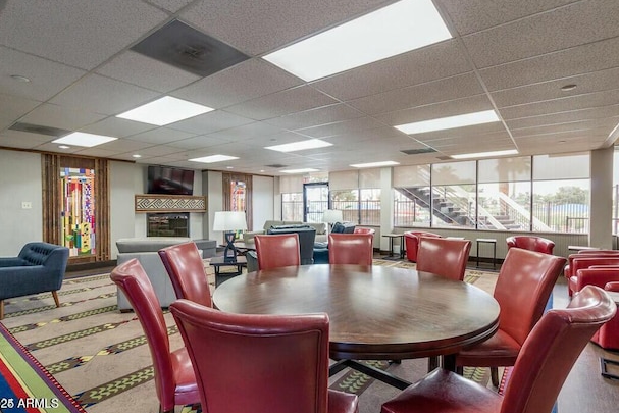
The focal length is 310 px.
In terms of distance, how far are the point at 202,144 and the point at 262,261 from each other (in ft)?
10.6

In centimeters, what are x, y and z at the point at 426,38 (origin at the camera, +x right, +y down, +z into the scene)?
(77, -110, 205)

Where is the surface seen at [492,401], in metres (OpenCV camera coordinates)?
(0.74, 0.79, 1.28)

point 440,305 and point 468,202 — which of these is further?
point 468,202

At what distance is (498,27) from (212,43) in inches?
70.5

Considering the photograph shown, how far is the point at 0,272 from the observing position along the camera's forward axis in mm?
3568

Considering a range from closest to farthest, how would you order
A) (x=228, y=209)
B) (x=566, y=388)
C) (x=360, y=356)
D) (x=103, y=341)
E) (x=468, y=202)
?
(x=360, y=356) < (x=566, y=388) < (x=103, y=341) < (x=468, y=202) < (x=228, y=209)

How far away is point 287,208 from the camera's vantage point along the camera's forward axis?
11400 millimetres

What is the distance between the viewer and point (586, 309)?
2.76 ft

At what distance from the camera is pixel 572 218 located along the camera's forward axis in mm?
6752

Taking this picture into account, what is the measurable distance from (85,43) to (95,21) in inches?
13.1

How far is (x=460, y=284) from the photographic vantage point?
2.11m

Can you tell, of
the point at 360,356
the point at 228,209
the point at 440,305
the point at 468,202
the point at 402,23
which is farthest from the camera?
the point at 228,209

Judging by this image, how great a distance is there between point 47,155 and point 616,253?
31.4 ft

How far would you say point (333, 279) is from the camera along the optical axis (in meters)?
2.22

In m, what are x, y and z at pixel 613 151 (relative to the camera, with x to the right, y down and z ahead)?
(5.60, -1.02, 5.76)

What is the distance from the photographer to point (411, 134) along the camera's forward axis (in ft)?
15.4

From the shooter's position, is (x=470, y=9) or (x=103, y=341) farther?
(x=103, y=341)

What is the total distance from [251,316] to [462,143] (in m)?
5.49

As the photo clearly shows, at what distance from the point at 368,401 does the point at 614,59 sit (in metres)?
3.03

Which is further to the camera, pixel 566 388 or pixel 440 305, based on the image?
pixel 566 388

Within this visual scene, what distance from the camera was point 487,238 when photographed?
738cm

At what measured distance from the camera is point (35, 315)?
12.3 feet
